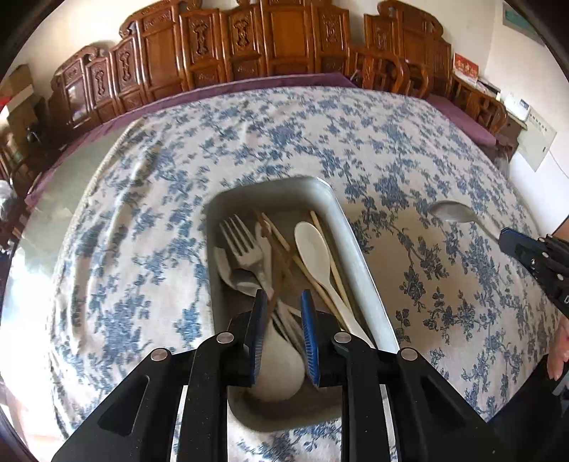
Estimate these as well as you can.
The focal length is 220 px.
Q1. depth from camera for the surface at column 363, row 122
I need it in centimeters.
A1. In this image, the depth of the surface at column 363, row 122 is roughly 39.5 centimeters.

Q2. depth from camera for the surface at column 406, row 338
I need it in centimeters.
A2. In this image, the depth of the surface at column 406, row 338 is roughly 17.5 centimeters.

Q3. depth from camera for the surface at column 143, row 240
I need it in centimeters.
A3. In this image, the depth of the surface at column 143, row 240 is roughly 24.3 centimeters.

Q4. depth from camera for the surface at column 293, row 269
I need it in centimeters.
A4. In this image, the depth of the surface at column 293, row 269 is roughly 21.7 centimeters.

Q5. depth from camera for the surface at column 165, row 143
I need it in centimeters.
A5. In this image, the depth of the surface at column 165, row 143 is roughly 37.2 centimeters.

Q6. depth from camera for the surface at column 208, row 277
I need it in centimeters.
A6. In this image, the depth of the surface at column 208, row 277 is roughly 15.7 centimeters.

